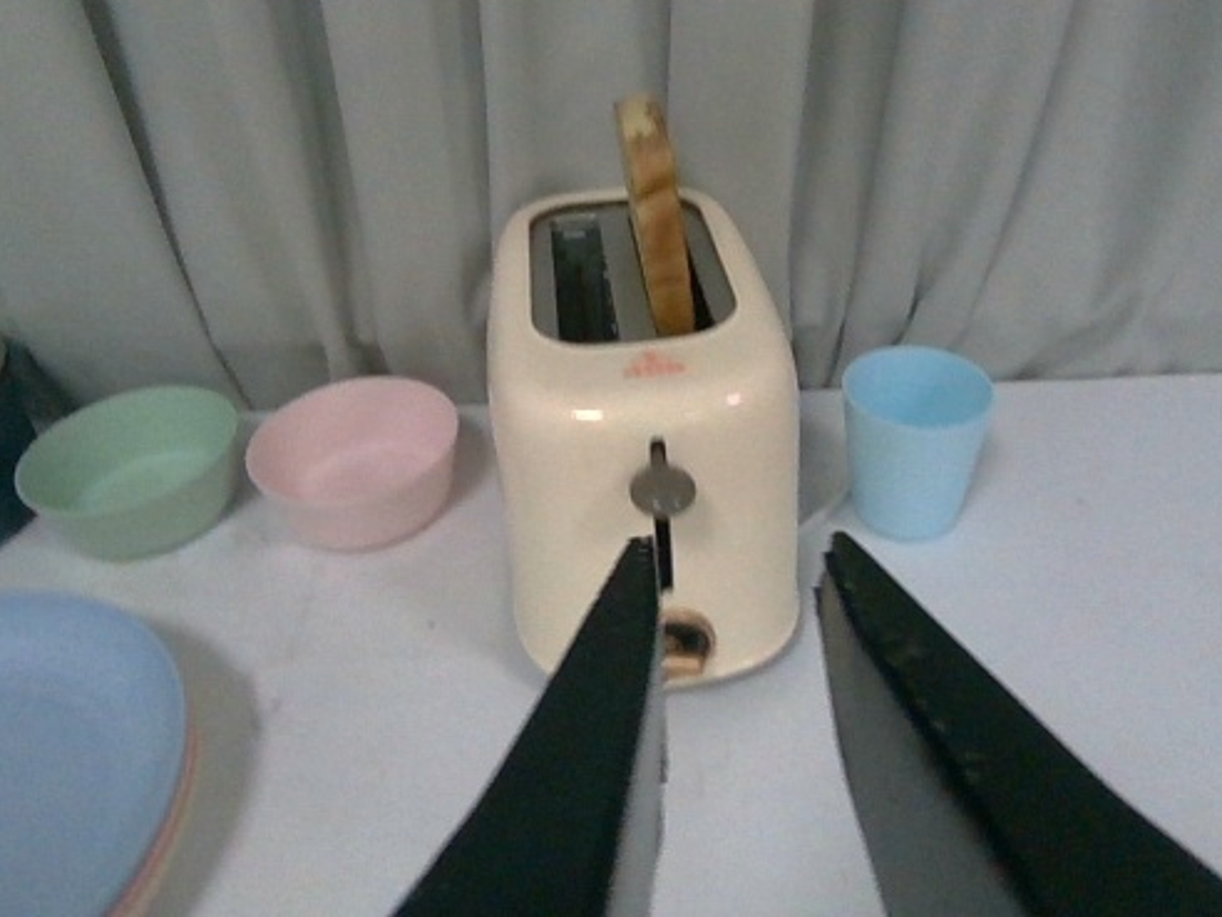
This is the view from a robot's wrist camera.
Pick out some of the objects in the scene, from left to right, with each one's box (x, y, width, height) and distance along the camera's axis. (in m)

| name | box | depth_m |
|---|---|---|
| green bowl | [15, 385, 226, 177] | 0.601 |
| pink bowl | [246, 378, 213, 171] | 0.601 |
| cream toaster | [487, 189, 313, 494] | 0.378 |
| bread slice | [616, 94, 79, 241] | 0.426 |
| blue cup | [842, 345, 151, 194] | 0.547 |

